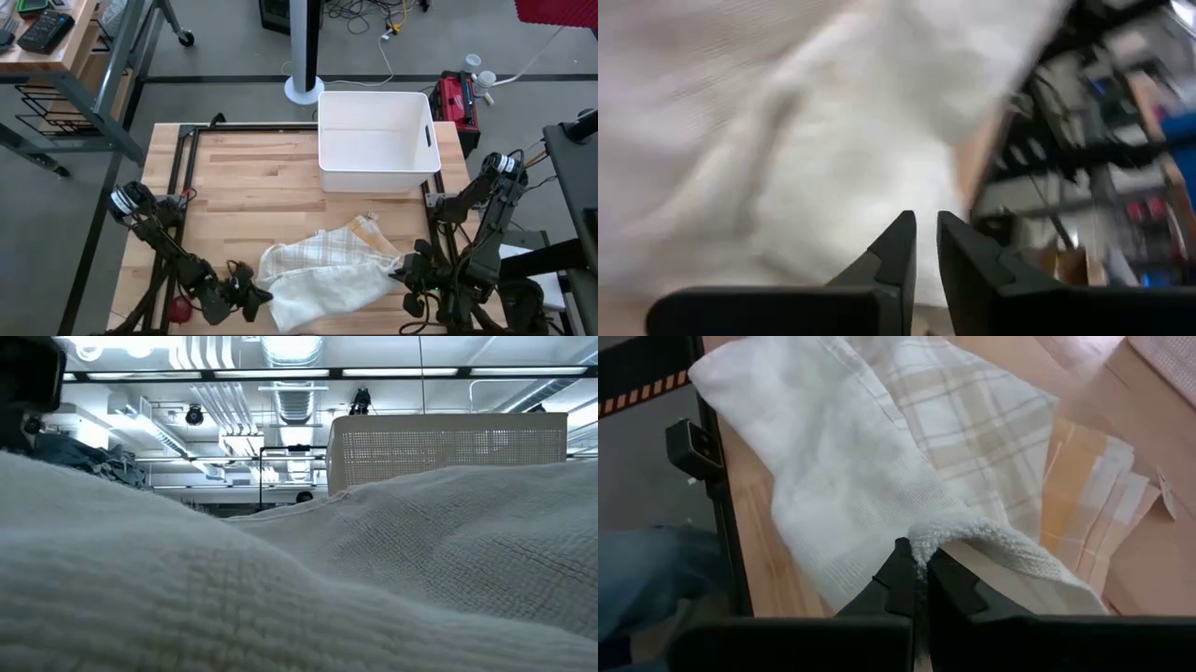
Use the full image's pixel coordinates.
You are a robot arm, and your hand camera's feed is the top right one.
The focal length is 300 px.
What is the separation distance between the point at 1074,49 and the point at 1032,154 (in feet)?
0.715

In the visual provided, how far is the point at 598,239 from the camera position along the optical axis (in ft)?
0.307

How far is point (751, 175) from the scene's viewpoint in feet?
0.439

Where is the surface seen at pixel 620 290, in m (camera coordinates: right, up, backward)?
(-0.087, -0.038, -0.094)

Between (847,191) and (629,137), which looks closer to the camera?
(629,137)

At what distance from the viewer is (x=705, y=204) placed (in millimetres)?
117

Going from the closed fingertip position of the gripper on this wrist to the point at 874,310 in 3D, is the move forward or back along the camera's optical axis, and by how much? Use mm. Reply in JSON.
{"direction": "back", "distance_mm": 75}

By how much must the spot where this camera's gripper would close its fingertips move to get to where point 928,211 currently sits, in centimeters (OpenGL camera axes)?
(1.1, -1.0, -11.1)

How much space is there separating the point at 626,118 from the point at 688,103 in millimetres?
22

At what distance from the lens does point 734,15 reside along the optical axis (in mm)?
151

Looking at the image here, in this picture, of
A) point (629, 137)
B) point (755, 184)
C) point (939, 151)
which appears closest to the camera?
point (629, 137)

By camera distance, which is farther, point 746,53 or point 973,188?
point 973,188

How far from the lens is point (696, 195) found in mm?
116

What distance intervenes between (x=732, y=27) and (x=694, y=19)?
0.055ft

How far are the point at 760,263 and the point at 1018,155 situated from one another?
0.620 m

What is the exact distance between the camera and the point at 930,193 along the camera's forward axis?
22.8cm

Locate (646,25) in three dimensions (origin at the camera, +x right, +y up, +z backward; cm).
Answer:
(-10.1, 5.8, -12.0)

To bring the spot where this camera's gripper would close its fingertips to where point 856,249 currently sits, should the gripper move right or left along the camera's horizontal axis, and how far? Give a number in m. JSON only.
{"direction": "left", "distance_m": 0.033}

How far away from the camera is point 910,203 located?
209mm

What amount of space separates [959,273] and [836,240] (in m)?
0.093

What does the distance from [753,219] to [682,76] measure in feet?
0.218

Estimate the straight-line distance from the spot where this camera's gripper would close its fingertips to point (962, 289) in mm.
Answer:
37

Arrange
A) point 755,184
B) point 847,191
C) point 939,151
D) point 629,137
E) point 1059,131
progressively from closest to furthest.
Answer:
point 629,137
point 755,184
point 847,191
point 939,151
point 1059,131

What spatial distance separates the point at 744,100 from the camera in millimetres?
143

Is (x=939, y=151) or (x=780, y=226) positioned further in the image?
(x=939, y=151)

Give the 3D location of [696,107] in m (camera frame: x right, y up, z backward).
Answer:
(-0.085, 0.027, -0.126)

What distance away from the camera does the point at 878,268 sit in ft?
0.212
